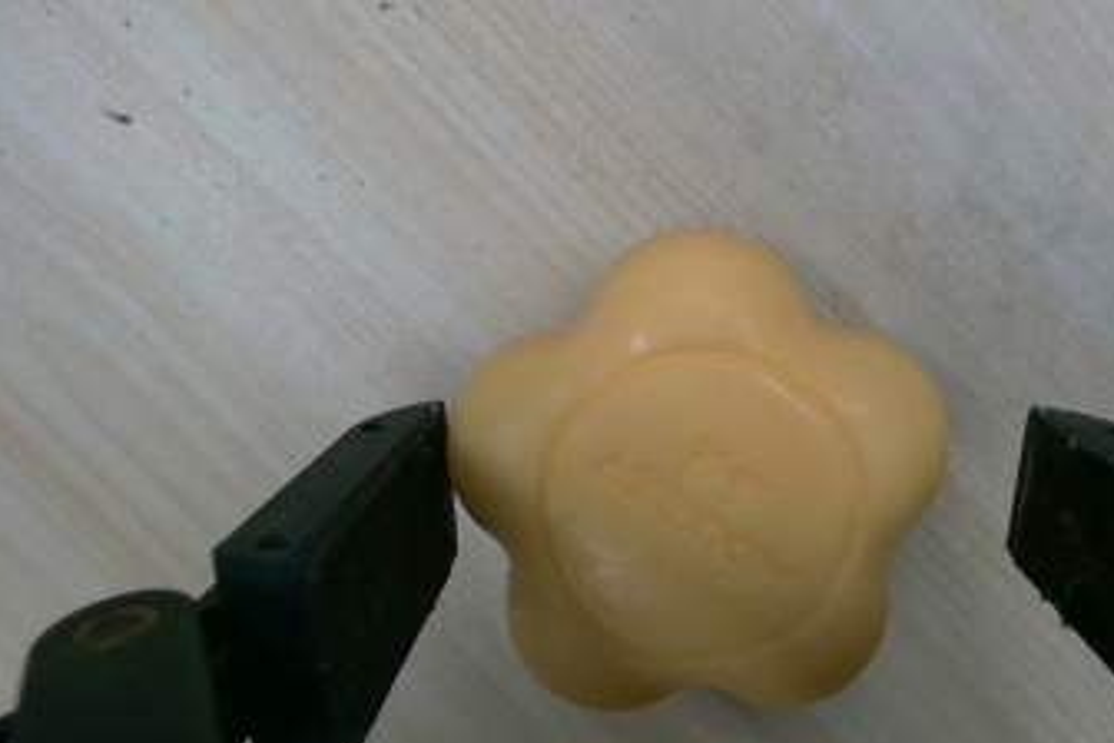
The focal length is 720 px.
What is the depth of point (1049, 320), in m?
0.12
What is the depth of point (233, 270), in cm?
11.8
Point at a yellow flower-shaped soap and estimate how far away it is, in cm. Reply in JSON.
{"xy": [697, 489], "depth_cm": 7.3}
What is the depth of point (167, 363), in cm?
12.0
